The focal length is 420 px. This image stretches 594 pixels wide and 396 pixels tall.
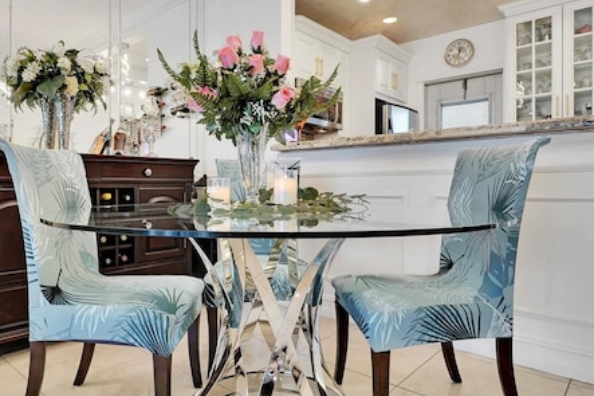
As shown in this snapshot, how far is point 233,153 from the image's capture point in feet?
10.6

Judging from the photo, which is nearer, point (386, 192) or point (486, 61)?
point (386, 192)

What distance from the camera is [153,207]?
180cm

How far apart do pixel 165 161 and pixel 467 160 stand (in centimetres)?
179

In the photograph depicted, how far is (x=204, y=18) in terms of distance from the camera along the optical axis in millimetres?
3386

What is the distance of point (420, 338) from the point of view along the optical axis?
1304mm

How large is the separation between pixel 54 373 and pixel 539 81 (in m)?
4.57

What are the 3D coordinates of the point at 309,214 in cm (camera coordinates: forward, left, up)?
(137, -3, -5)

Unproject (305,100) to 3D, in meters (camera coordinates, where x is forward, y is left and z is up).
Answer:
(1.53, -0.02, 0.36)

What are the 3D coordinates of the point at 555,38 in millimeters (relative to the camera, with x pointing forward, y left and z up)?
(4112, -2379, 1486)

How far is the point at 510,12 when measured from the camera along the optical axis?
4.31 metres

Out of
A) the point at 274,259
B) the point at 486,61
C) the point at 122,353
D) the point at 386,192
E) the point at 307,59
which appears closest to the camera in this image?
the point at 274,259

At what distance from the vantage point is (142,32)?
3.04 meters

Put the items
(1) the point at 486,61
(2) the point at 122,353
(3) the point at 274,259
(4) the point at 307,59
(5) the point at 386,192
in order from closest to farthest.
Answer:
(3) the point at 274,259 → (2) the point at 122,353 → (5) the point at 386,192 → (4) the point at 307,59 → (1) the point at 486,61

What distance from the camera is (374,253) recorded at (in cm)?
255

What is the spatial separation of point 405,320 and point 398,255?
1217 mm

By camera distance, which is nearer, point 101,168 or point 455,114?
point 101,168

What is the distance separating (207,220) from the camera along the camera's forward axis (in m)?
1.15

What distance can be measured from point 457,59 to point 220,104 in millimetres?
4327

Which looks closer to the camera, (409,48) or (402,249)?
(402,249)

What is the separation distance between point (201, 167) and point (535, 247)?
2.39 m

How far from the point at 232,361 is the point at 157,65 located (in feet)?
8.07

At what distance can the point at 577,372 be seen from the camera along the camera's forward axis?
1925mm
